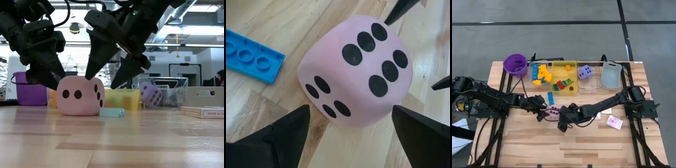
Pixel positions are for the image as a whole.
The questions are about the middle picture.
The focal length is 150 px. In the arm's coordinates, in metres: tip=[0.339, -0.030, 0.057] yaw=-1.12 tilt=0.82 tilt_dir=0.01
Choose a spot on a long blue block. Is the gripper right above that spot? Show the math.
Long blue block: at (233, 53)
Spot straight below the gripper: (353, 111)
Error right in the image: about -0.095 m
Error up in the image: about 0.055 m
Image right, in the arm's axes = (cos(yaw), sin(yaw)) = (cos(-1.12), sin(-1.12)) = (0.436, -0.900)
Image up, in the arm's axes = (-sin(yaw), cos(yaw)) = (0.900, 0.436)
Move = error right * image right + error up * image up = -0.095 * (0.436, -0.900) + 0.055 * (0.900, 0.436) = (0.008, 0.109) m
Goal = tip + move = (0.339, -0.030) + (0.008, 0.109) = (0.347, 0.079) m
Distance to move = sqrt(0.008^2 + 0.109^2) = 0.109 m
Lined up (within 0.02 m)? 0.109 >= 0.02, so no
